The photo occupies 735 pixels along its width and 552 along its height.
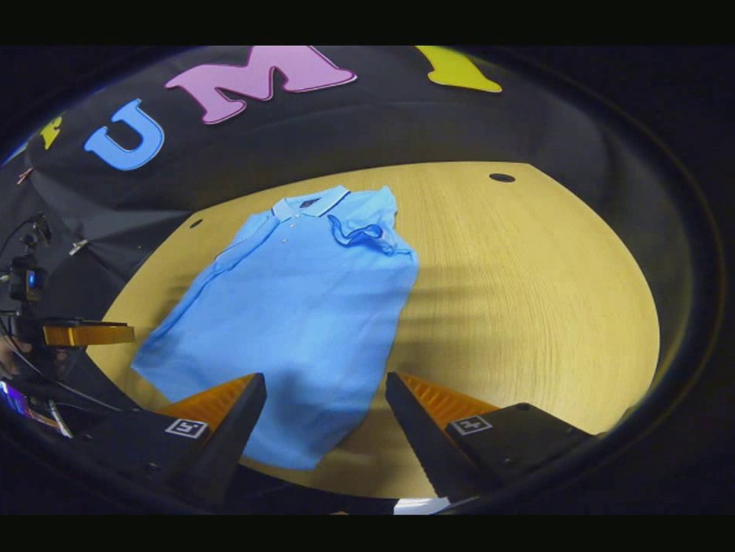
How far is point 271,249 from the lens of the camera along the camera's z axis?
1.219ft

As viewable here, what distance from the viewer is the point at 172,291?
0.37 m

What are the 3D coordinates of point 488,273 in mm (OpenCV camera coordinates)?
(157, -7, 264)

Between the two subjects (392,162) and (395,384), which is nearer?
(395,384)

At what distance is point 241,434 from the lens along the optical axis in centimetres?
7.1

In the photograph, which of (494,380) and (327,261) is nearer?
(494,380)

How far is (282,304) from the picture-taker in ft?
0.91

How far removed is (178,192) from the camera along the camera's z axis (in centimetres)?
56.3

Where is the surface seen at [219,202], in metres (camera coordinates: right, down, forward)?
(-0.510, -0.320, 0.664)

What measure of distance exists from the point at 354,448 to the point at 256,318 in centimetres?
21.3

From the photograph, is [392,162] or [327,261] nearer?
[327,261]

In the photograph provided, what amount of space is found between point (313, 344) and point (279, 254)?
0.20 m

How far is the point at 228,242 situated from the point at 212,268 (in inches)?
4.26

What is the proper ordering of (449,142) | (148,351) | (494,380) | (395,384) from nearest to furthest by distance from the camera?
(395,384)
(494,380)
(148,351)
(449,142)

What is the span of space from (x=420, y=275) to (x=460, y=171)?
0.42m

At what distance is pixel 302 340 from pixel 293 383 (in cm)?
5.7

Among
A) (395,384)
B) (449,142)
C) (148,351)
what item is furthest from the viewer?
(449,142)

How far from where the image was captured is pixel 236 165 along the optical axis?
1.714 ft

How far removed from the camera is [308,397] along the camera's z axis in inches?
7.28

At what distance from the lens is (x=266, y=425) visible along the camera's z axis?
0.526 ft

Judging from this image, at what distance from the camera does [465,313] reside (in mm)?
232

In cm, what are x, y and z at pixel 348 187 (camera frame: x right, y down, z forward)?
(-3.4, -23.6, 50.6)

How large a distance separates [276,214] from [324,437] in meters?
0.47
